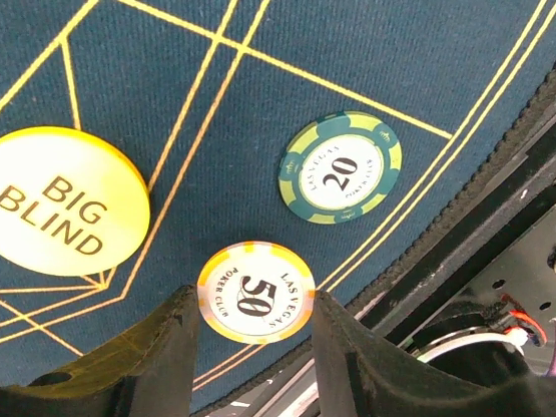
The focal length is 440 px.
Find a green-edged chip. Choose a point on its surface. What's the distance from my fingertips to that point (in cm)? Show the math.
Where the fingertips would meet: at (254, 296), depth ≈ 14.9 cm
Green-edged chip: at (342, 162), depth ≈ 13.6 cm
Ahead = object depth - fingertip depth = 13.6 - 14.9 = -1.3 cm
Right of the fingertips ≈ 2.8 cm
Down from the fingertips ≈ -4.3 cm
Straight-line distance = sqrt(ahead^2 + right^2 + down^2) = sqrt((-1.3)^2 + 2.8^2 + (-4.3)^2) = 5.3 cm
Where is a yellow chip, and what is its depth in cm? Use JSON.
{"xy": [55, 194], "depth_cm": 12.3}
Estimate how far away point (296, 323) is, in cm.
14.4
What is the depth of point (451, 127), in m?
0.14
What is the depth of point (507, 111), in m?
0.14
